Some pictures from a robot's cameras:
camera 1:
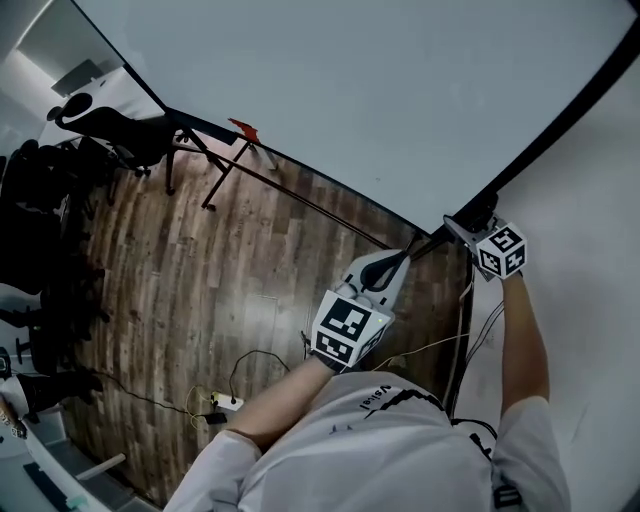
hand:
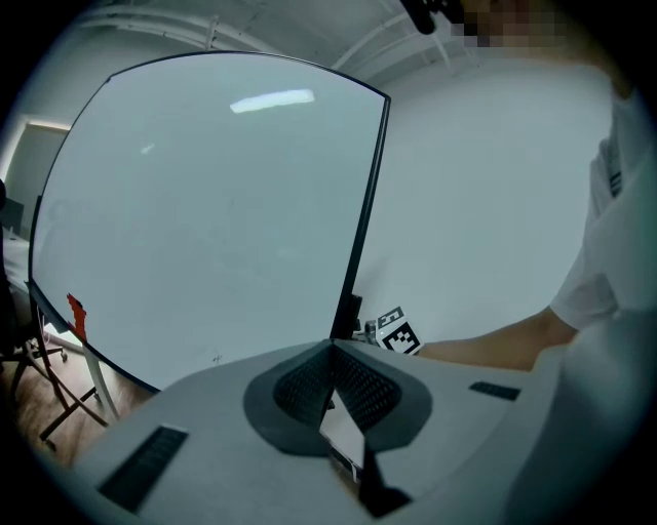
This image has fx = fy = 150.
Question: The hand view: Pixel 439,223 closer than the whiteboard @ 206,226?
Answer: No.

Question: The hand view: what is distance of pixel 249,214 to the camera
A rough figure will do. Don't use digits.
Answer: Two hundred ninety-three millimetres.

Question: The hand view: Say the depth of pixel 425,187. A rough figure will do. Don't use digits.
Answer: Seven hundred forty-four millimetres.

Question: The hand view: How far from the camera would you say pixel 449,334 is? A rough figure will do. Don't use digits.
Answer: Five hundred thirty-seven millimetres.

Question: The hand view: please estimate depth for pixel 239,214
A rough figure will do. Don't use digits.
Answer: Two hundred ninety-one millimetres.

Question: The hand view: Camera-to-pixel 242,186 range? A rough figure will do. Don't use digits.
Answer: Two hundred ninety millimetres.

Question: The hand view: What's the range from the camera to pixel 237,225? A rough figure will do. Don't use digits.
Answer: Two hundred ninety millimetres.

